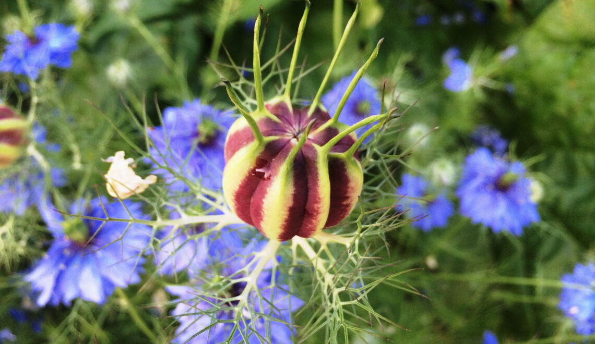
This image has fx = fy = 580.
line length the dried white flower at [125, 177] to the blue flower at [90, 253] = 1 inch
